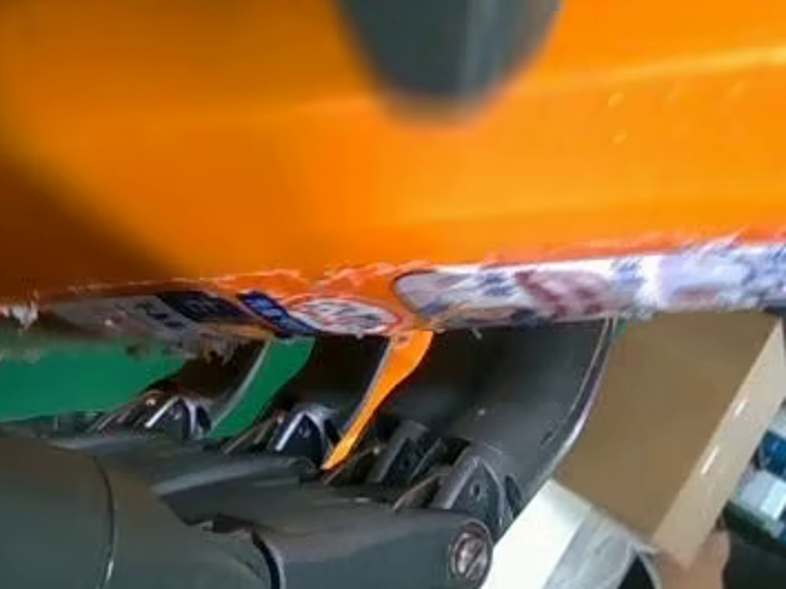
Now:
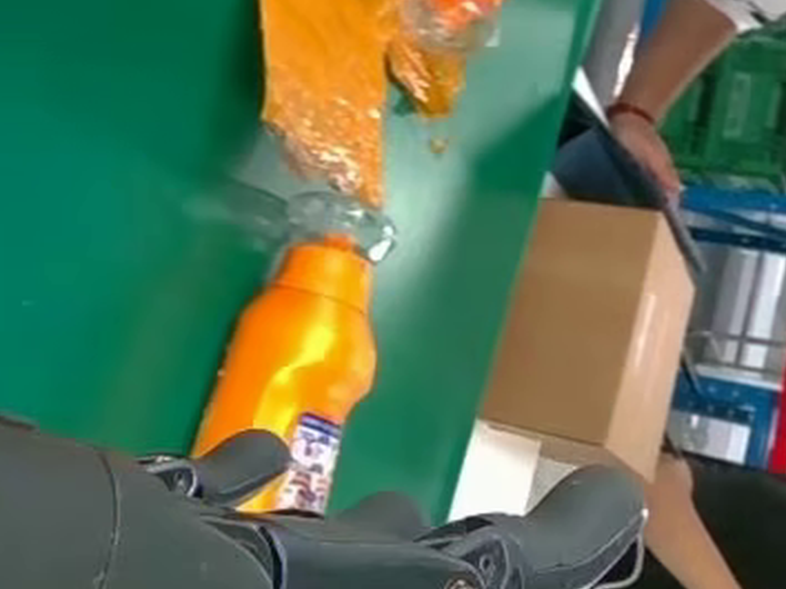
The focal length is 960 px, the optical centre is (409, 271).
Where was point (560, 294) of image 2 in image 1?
[652, 371]
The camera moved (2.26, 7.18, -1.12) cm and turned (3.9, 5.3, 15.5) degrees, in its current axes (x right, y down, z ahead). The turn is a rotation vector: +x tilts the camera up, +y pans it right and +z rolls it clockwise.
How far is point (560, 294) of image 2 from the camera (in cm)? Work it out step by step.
In image 1: (652, 371)
Lens distortion: small
With the camera's turn undone = (652, 371) rotated by (-3.9, -5.3, -15.5) degrees = (588, 378)
Shift in y = 378 - 294 = 84 px
Pixels from centre = 378 - 271 = 107 px
Depth = (focal length * move down - pixels from centre * move ahead) / shift = (960 * 7.18 - 107 * (-1.12)) / 84 = (6892.8 - (-119.84)) / 84 = 7012.64 / 84 = 83.5 cm
